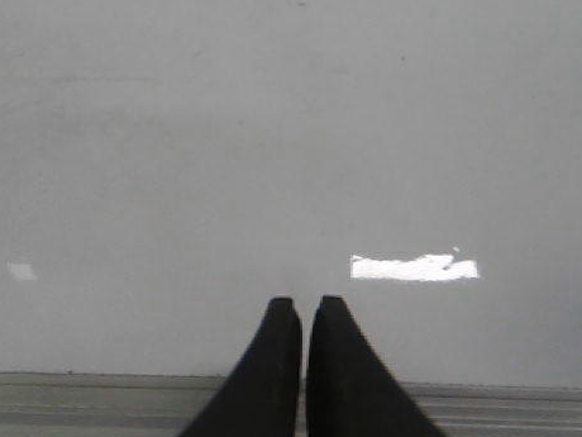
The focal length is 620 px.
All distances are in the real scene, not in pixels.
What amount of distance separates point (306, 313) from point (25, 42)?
121 mm

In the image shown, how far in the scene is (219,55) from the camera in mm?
171

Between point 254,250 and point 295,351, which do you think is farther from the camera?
point 254,250

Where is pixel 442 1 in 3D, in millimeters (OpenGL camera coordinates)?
(42, 60, -169)

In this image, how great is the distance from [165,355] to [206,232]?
0.108ft

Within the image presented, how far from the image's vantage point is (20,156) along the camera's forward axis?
0.172 m

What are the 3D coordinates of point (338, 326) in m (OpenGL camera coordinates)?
(0.008, -0.017, -0.101)

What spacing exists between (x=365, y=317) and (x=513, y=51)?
83 millimetres

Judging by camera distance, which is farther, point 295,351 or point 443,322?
point 443,322

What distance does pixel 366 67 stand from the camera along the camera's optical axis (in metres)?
0.170

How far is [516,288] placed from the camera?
0.544 ft

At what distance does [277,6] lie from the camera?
0.171m

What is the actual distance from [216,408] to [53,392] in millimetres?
93

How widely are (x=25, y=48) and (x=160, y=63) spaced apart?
3.7 centimetres

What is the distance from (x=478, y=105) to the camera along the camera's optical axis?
0.553 ft

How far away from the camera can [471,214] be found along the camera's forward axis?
0.168 m

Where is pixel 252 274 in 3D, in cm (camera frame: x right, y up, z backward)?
(-1.0, -1.5, -16.8)

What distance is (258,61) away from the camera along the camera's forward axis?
17.1 centimetres

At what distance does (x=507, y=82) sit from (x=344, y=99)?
0.045m

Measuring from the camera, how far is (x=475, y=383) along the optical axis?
16.5 cm

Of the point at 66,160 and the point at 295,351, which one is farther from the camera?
the point at 66,160
